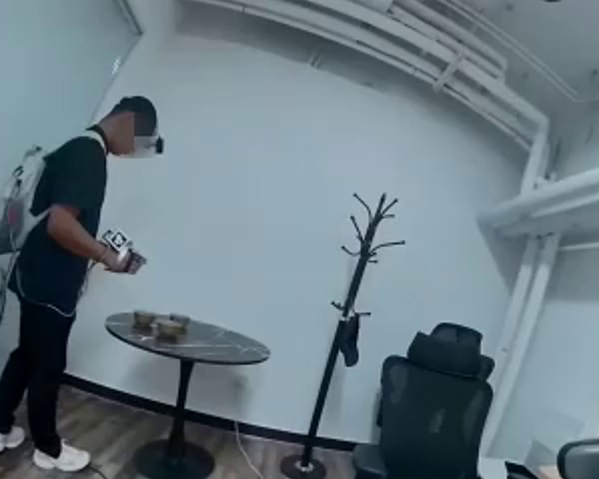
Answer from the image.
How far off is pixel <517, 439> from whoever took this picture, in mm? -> It's roughly 1283mm from the lens.
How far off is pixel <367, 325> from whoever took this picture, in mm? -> It's roughly 2025mm from the lens.
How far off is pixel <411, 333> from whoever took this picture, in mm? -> It's roughly 2009mm from the lens.
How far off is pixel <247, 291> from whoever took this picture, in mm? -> It's roughly 2076mm from the lens.
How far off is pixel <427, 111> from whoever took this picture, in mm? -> It's roughly 2295mm from the lens.
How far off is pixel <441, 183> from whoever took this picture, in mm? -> It's roughly 2209mm from the lens.
